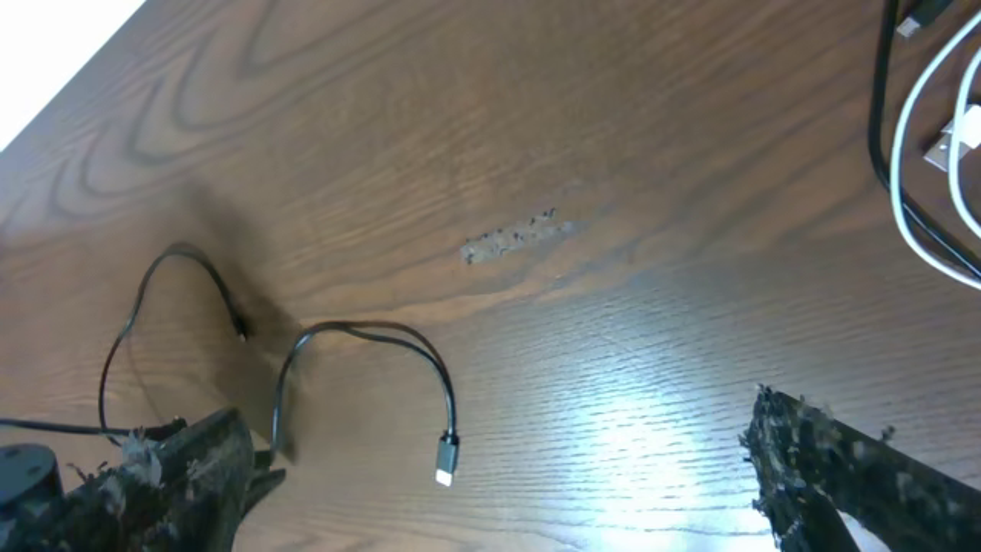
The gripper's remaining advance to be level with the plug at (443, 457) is 22 cm.
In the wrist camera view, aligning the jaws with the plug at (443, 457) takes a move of 3 cm to the left and 22 cm down.
